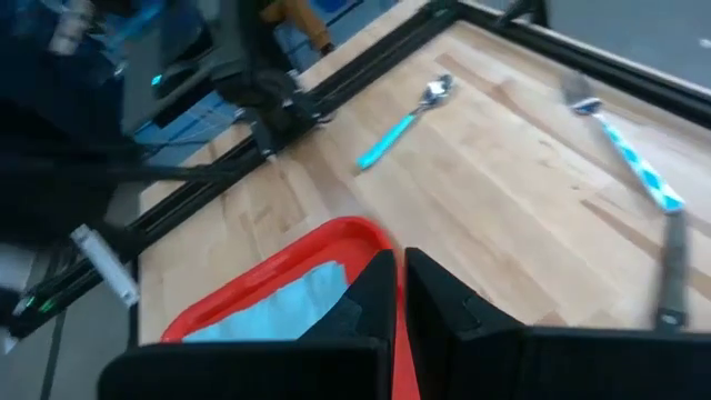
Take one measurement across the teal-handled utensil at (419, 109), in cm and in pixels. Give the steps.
Actual size ~ 18.9 cm
Edges: (365, 169), (450, 77)
Size in pixels = sqrt((450 - 365)**2 + (169 - 77)**2) = 125 px
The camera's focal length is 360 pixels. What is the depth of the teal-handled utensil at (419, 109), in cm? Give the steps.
Depth = focal length * actual size / size in pixels = 360 * 18.9 / 125 = 54.4 cm
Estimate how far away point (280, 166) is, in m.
0.626
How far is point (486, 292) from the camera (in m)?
0.365
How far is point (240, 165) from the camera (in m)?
0.653
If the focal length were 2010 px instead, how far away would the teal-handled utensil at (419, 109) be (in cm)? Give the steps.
Depth = focal length * actual size / size in pixels = 2010 * 18.9 / 125 = 303.9 cm
